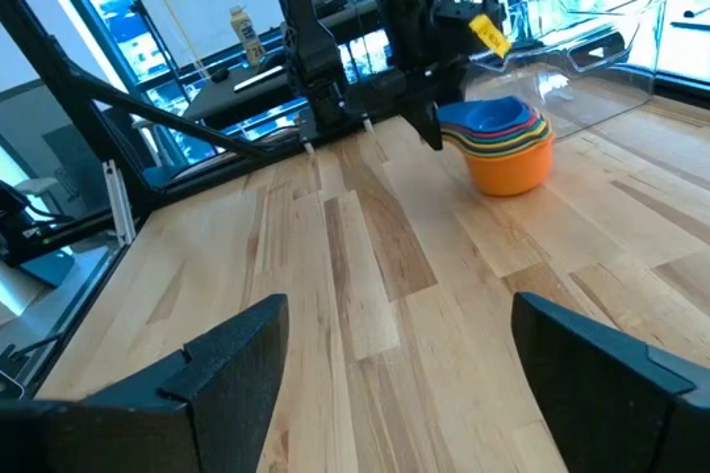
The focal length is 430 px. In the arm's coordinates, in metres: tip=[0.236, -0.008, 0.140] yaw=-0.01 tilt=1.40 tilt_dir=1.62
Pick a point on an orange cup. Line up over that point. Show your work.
Orange cup: pixel (506, 176)
Spot straight below the gripper: below the image
Offset right in the image ≈ 0.090 m
Offset up in the image ≈ 0.288 m
Image right, in the arm's axes = (cos(yaw), sin(yaw)) = (cos(-0.01), sin(-0.01)) = (1.000, -0.010)
Image up, in the arm's axes = (-sin(yaw), cos(yaw)) = (0.010, 1.000)
Move = offset right * image right + offset up * image up = 0.090 * (1.000, -0.010) + 0.288 * (0.010, 1.000) = (0.093, 0.287) m
New position = tip + move = (0.236, -0.008) + (0.093, 0.287) = (0.329, 0.279) m
Length of the move = sqrt(0.093^2 + 0.287^2) = 0.302 m
Lined up to begin with (within 0.02 m)? 0.302 >= 0.02, so no
